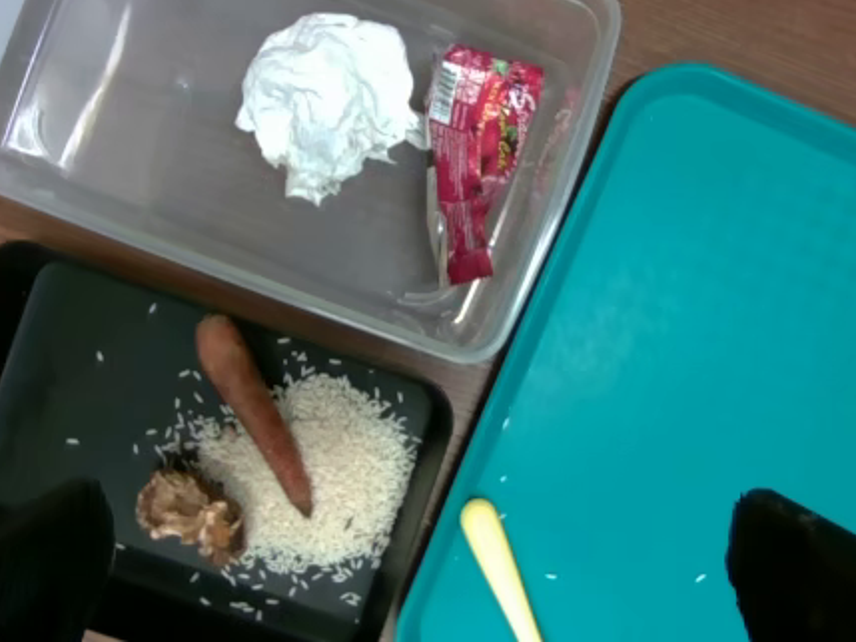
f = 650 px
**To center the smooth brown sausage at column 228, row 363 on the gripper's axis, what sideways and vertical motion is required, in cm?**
Aligning the claw with the smooth brown sausage at column 228, row 363 in the gripper's frame takes 11 cm left and 12 cm down.

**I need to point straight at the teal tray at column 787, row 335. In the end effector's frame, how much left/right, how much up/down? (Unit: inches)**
The in-plane displacement from the gripper axis to the teal tray at column 787, row 335 amounts to 9 in right and 5 in down.

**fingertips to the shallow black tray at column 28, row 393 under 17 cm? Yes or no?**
no

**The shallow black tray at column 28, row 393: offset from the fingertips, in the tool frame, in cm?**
Using the gripper's own axes, the move from the fingertips to the shallow black tray at column 28, row 393 is 23 cm left, 15 cm down and 24 cm forward.

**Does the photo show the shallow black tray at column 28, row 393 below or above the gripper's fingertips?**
In the photo, the shallow black tray at column 28, row 393 is above the gripper's fingertips.

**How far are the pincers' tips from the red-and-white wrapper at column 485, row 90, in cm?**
31 cm.

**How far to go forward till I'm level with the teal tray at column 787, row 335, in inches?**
Around 11 in forward.

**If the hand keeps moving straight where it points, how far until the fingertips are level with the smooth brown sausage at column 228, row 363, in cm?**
It's 23 cm.

